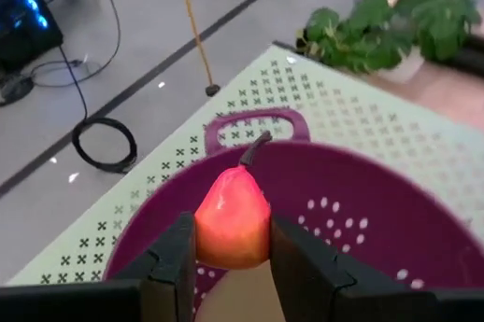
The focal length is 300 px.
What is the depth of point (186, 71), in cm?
175.4
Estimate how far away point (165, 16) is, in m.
2.084
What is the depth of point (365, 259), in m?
0.156
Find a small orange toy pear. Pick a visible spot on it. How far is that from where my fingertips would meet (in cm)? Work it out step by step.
Where the fingertips would meet: at (233, 224), depth ≈ 11.0 cm
Small orange toy pear: at (233, 214), depth ≈ 10.5 cm
Ahead = object depth − fingertip depth = 10.5 − 11.0 = -0.5 cm
Right of the fingertips ≈ 0.0 cm
Down from the fingertips ≈ -0.4 cm
Distance = √(ahead² + right² + down²) = √((-0.5)² + 0.0² + (-0.4)²) = 0.6 cm
